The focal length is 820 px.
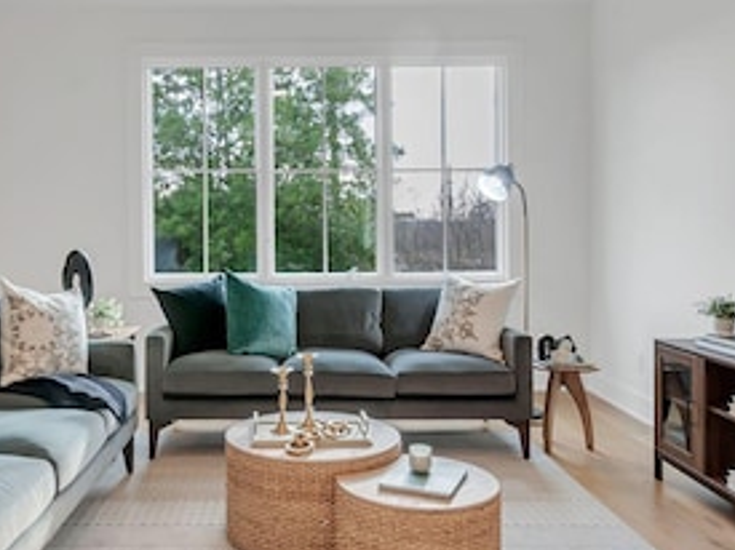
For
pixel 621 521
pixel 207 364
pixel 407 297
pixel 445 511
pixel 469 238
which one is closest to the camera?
pixel 445 511

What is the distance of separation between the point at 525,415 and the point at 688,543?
1.13 metres

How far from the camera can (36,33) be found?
208 inches

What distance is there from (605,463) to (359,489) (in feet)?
6.37

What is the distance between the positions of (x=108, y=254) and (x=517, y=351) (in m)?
2.82

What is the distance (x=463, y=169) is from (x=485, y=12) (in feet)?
3.53

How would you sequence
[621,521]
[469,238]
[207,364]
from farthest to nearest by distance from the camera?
[469,238] > [207,364] > [621,521]

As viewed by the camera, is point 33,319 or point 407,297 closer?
point 33,319

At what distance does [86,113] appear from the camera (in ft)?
17.5

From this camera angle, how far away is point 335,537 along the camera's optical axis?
2.79 meters

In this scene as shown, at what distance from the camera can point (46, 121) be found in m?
5.31

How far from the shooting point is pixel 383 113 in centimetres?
562

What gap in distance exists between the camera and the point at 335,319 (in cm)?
468

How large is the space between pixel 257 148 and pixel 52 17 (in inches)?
65.6

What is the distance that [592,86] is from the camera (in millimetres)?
5697

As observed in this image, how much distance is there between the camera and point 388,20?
554cm

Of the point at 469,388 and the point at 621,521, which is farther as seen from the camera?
the point at 469,388

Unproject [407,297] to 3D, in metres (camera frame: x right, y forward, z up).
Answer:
(0.21, 4.83, -0.12)

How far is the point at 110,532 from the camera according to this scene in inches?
119

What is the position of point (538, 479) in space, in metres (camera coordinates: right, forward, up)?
(0.75, 3.86, -0.92)

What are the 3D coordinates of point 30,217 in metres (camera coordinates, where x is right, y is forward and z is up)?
(-2.32, 5.34, 0.40)

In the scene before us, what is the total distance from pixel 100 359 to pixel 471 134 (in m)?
3.17

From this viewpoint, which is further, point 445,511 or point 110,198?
point 110,198
